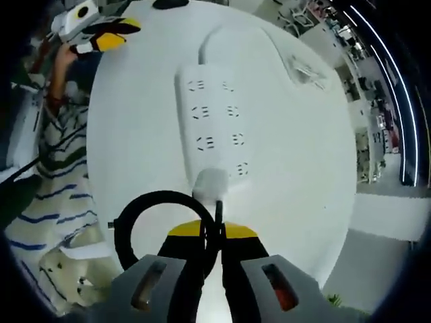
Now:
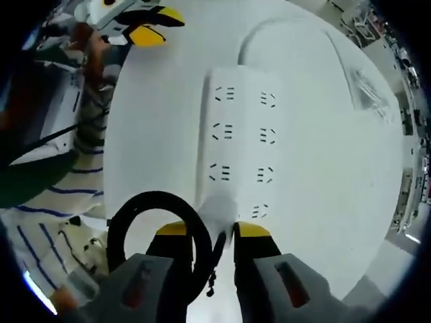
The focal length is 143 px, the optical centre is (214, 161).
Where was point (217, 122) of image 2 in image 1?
[195, 106]
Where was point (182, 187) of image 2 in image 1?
[174, 168]
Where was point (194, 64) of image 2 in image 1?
[164, 66]
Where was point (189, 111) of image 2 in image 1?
[167, 103]
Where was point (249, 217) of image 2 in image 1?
[236, 174]
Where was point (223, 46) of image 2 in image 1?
[185, 51]
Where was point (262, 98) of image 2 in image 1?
[224, 85]
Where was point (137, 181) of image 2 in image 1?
[130, 175]
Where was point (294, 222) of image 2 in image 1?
[270, 178]
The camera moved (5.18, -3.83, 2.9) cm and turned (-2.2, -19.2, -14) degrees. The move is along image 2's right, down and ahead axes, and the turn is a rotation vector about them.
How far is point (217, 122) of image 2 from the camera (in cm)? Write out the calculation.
Match in image 1: (195, 106)
Lens distortion: small
With the camera's turn undone = (195, 106) rotated by (2.2, 19.2, 14) degrees = (258, 101)
Disparity in x = 258 - 217 = 41 px
Pixels from centre = 258 - 214 = 44 px
Depth = (focal length * move right - pixels from centre * move ahead) / disparity = (143 * 5.18 - 44 * 2.9) / 41 = (740.74 - 127.6) / 41 = 613.14 / 41 = 15.0 cm
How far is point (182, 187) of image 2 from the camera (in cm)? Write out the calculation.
Match in image 1: (174, 168)
Lens distortion: small
With the camera's turn undone = (174, 168) rotated by (2.2, 19.2, 14) degrees = (223, 159)
Disparity in x = 223 - 182 = 41 px
Pixels from centre = 223 - 214 = 9 px
Depth = (focal length * move right - pixels from centre * move ahead) / disparity = (143 * 5.18 - 9 * 2.9) / 41 = (740.74 - 26.1) / 41 = 714.64 / 41 = 17.4 cm
